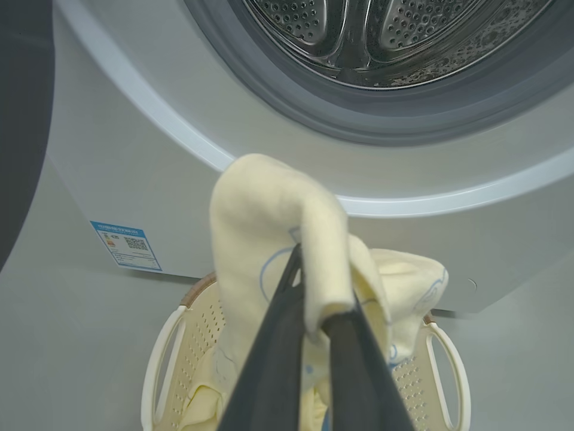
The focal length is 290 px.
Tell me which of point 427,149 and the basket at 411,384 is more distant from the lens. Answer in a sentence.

That's the basket at 411,384.

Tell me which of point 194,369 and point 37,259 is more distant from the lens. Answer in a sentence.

That's point 37,259.

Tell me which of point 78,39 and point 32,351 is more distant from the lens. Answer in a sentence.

That's point 32,351.

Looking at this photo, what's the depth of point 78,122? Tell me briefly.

9.9 in.

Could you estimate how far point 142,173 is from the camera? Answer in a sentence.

That's 11.4 in.

